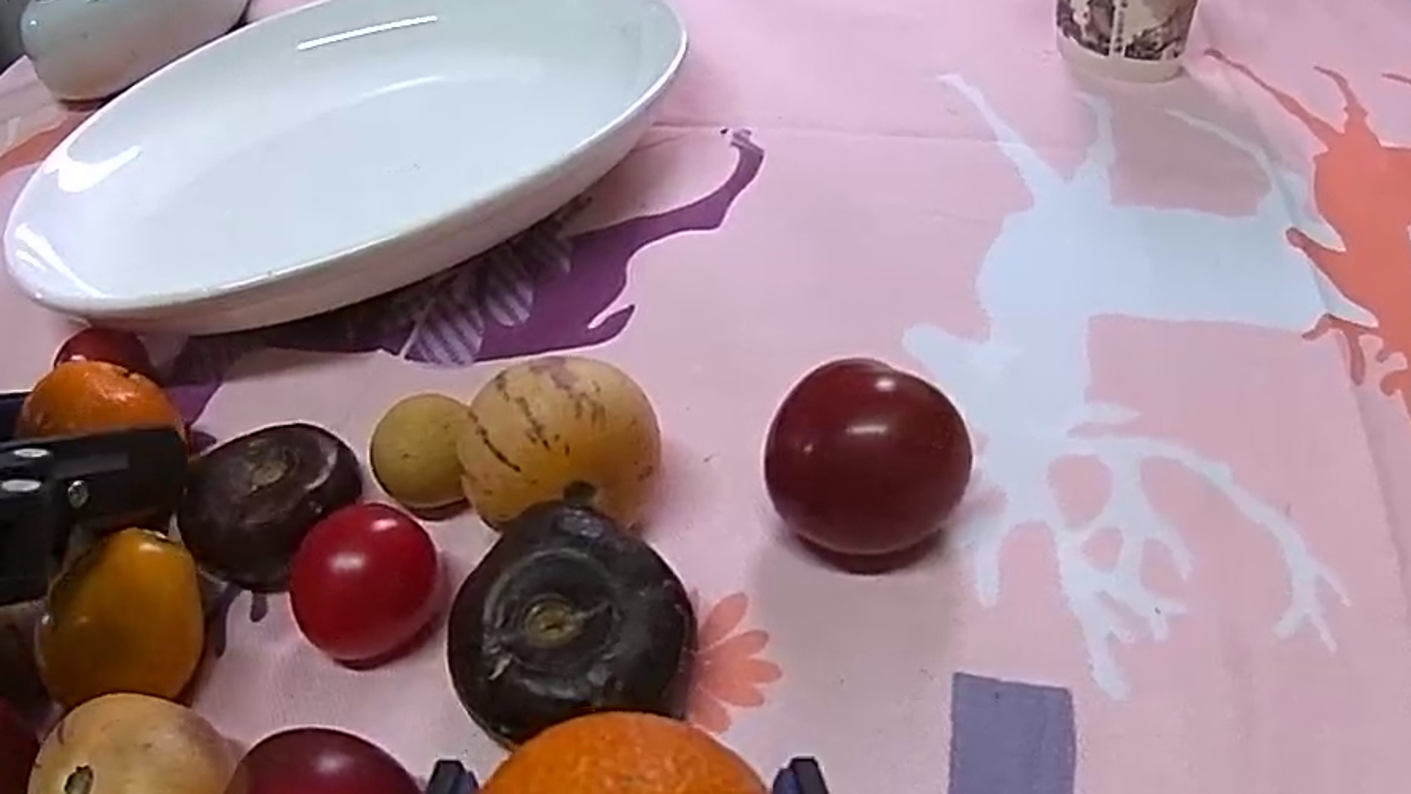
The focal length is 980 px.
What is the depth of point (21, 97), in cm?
47.9
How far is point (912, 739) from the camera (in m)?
0.170
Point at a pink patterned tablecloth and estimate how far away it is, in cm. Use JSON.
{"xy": [1364, 618], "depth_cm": 16.1}
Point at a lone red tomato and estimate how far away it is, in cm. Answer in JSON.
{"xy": [866, 459], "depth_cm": 17.7}
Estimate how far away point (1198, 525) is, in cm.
18.4
